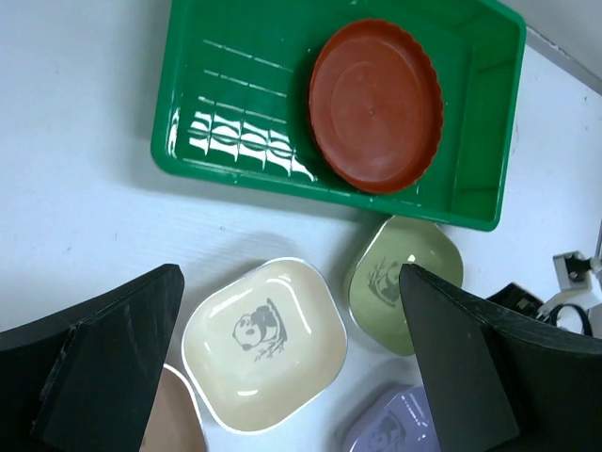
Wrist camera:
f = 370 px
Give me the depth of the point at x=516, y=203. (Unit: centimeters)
52.1 cm
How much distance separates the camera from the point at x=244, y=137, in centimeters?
33.8 cm
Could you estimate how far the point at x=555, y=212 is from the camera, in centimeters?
56.4 cm
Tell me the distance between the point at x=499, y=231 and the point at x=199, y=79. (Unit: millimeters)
429 mm
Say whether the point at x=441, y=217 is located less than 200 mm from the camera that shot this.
no
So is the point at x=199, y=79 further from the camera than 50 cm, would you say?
no
